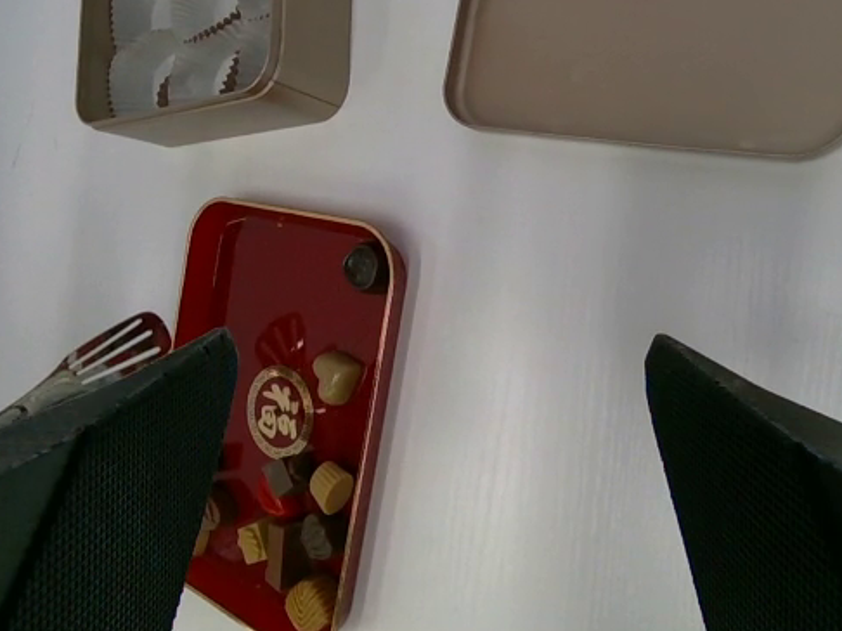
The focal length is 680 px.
[request] Viewed in portrait after a clockwise quarter-turn, does the red tray at (265,279) lie toward the bottom or top?
[reply] top
[request] Pushing the red tray at (265,279) leftward: does that bring it nearer the image centre?
[reply] no
